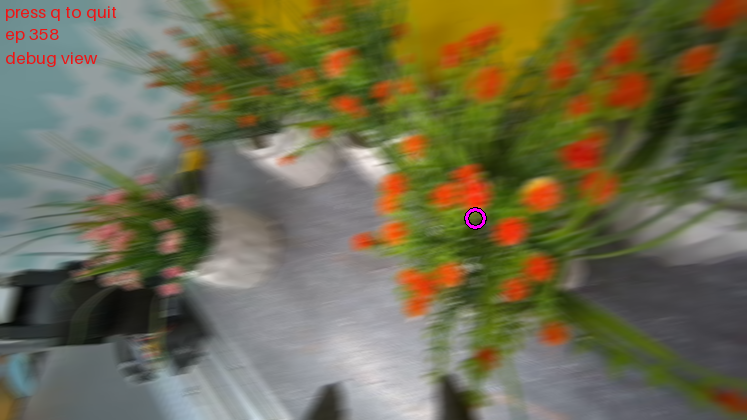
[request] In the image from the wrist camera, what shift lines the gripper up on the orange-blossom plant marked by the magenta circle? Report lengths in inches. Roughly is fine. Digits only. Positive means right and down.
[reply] 1, -2
